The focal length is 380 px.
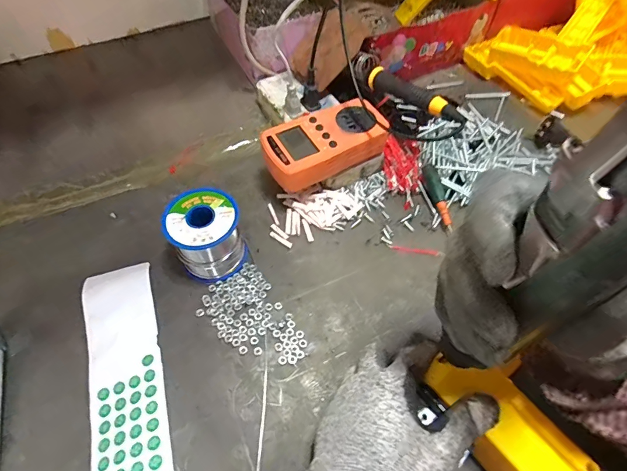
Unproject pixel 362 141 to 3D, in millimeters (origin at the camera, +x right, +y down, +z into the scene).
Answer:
(50, -95, 385)

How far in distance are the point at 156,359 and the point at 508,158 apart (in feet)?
1.390

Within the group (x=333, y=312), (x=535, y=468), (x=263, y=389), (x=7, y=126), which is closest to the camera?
(x=535, y=468)

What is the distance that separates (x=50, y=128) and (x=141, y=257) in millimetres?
267

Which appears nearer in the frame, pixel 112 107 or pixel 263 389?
pixel 263 389

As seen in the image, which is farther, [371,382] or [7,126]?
[7,126]

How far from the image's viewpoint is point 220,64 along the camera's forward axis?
0.582 m

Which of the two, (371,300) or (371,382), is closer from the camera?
(371,382)

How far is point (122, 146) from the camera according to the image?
481 millimetres

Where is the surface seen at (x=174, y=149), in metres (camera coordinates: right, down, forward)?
(-0.172, -0.107, 0.475)

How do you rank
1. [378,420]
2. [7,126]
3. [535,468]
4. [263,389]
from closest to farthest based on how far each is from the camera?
1. [378,420]
2. [535,468]
3. [263,389]
4. [7,126]

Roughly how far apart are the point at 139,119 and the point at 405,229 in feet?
1.238

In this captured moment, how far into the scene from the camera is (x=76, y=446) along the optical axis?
29.0cm

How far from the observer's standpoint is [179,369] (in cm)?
32.0

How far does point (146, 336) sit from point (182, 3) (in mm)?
528

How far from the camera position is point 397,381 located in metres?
0.242

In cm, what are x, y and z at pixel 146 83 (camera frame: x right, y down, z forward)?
(-24.1, -21.9, 55.2)

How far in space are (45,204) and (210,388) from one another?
0.953 ft

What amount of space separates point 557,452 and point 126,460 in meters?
0.298

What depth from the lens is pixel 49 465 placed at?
284mm

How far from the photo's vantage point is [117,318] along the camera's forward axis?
0.342 meters

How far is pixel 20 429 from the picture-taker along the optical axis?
297 mm

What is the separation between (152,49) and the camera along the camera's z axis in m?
0.584
